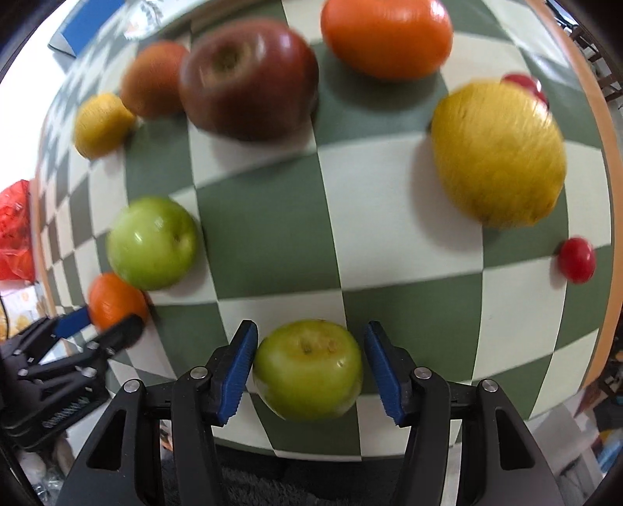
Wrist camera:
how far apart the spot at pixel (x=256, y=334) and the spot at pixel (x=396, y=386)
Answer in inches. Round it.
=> 3
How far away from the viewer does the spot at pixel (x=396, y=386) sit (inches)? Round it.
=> 3
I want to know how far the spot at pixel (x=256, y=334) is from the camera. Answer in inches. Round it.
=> 5
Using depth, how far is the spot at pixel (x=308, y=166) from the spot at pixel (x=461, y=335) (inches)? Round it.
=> 5
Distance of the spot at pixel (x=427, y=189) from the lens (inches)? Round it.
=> 4
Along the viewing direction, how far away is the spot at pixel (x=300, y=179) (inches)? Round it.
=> 5
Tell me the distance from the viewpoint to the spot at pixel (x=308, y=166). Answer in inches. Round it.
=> 5
